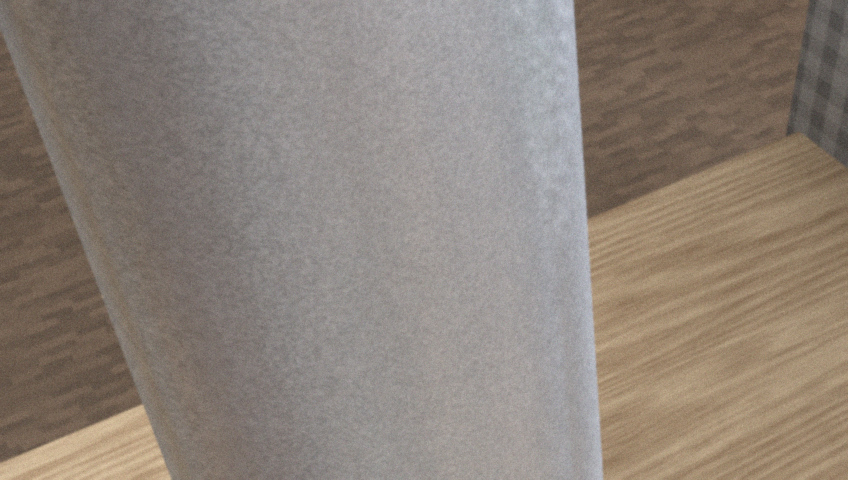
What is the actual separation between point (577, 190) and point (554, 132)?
0.022 metres

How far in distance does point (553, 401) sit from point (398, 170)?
69mm

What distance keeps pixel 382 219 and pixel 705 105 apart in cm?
237.9

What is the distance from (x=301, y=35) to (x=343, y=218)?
3.0 centimetres

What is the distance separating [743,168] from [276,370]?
0.839 meters

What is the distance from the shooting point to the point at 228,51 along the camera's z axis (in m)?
0.184

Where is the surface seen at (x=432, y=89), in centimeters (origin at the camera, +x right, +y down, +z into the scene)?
(0.1, -1.9, 19.5)

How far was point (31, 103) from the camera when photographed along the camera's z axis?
0.726 ft

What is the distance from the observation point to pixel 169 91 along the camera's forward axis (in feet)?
0.622

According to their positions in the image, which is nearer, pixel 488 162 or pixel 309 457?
pixel 488 162

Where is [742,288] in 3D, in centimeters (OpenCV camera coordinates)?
(19.6, 3.0, 93.9)

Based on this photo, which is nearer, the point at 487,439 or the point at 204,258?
the point at 204,258

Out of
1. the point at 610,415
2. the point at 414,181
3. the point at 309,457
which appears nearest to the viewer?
the point at 414,181

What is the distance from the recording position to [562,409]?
25.8 centimetres

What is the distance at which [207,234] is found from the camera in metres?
0.207

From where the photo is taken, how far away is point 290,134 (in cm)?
19.2

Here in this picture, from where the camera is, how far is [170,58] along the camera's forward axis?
0.610 ft

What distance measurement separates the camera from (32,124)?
2.520 meters

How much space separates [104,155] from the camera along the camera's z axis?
205 millimetres

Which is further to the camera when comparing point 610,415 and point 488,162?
point 610,415

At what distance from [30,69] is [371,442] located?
0.076 meters

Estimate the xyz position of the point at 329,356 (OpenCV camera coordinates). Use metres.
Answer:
(-0.014, 0.017, 0.221)

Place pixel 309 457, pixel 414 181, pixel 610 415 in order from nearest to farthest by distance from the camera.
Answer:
pixel 414 181, pixel 309 457, pixel 610 415
